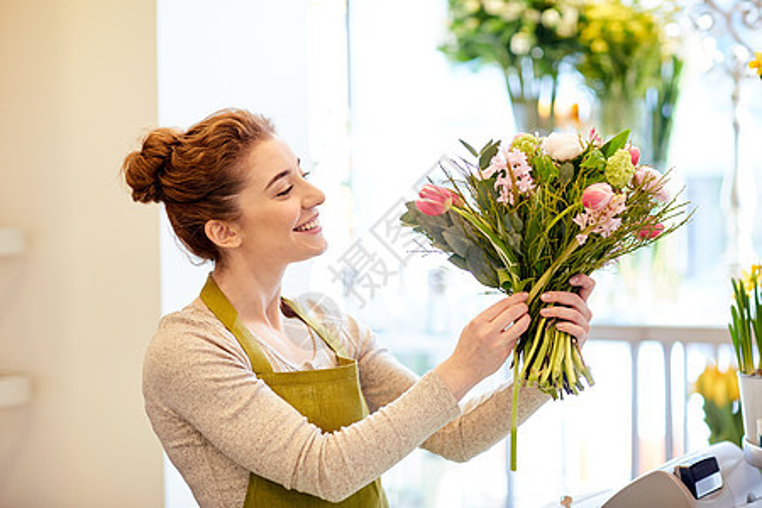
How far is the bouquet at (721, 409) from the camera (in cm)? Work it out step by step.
Edges: (714, 363), (721, 441)
Physical size ≈ 21.3 cm
Size in pixels = √((721 − 714)² + (441 − 363)²) = 78 px
Focal length ≈ 970 px
Distance from the camera = focal length × physical size / size in pixels = 970 × 21.3 / 78 = 264.9 cm
